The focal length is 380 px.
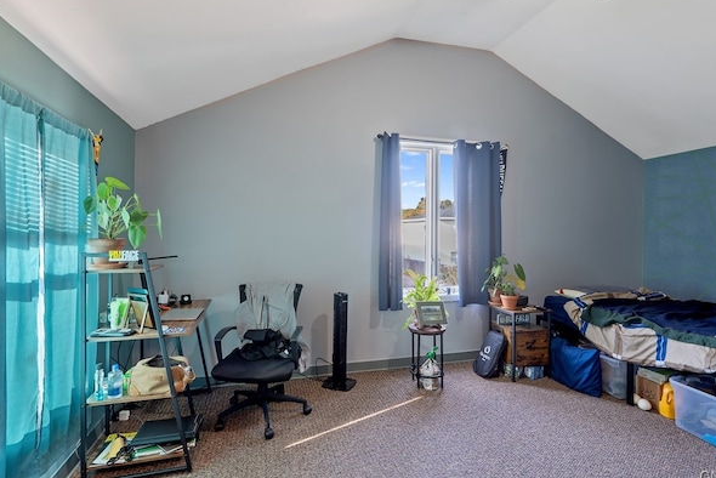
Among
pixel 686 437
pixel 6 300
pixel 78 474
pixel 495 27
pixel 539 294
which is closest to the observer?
pixel 6 300

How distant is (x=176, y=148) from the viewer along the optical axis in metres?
3.25

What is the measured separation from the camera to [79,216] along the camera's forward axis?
2.21 meters

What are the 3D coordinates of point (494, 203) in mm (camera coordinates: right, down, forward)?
(1407, -370, 3930)

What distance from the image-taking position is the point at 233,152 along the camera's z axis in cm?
337

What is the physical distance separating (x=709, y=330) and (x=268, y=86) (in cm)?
394

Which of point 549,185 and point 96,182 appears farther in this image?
point 549,185

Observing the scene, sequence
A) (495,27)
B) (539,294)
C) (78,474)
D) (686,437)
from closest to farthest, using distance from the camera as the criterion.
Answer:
(78,474), (686,437), (495,27), (539,294)

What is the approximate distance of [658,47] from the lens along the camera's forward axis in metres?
3.08

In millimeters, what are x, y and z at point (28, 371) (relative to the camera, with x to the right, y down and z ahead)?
(-1518, 612, 1787)

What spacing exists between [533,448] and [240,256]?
2630mm

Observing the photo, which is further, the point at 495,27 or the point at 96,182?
the point at 495,27

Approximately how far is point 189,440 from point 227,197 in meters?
1.88

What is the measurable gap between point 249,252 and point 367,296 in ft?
3.87

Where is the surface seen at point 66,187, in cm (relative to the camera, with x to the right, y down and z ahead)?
(-157, -28, 206)

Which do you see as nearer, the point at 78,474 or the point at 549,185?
the point at 78,474

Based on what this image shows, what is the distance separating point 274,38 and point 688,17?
9.75 ft

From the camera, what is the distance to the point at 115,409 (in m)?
2.84

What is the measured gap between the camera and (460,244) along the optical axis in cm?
387

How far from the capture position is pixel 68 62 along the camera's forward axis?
2.03 m

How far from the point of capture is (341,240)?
3.64 meters

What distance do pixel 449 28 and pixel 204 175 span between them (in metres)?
2.60

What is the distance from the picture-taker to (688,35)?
2.87 metres
